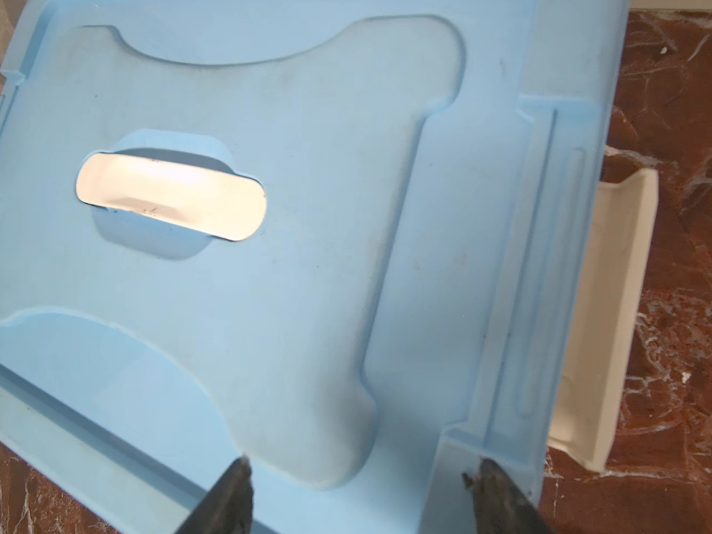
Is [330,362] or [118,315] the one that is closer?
[330,362]

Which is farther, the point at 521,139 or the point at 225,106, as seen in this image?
the point at 225,106

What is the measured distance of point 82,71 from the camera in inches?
8.32

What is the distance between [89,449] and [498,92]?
0.204 meters

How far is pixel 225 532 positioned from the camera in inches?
2.96

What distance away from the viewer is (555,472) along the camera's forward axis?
247mm

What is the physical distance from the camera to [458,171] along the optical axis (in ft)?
0.392

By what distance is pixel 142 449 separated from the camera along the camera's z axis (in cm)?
15.4

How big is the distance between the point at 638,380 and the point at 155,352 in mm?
282

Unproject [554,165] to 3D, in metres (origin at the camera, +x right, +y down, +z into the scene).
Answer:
(0.058, -0.028, 0.108)

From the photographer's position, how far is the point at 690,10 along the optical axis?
0.877 feet

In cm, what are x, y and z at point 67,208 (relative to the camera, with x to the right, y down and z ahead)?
(-15.0, -2.9, 19.3)

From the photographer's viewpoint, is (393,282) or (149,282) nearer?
(393,282)

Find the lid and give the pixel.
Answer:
(243, 302)

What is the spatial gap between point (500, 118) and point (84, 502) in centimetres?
20.7

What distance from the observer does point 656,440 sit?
232 mm

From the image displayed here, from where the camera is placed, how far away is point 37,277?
193 mm

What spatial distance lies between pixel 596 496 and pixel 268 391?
0.233 m
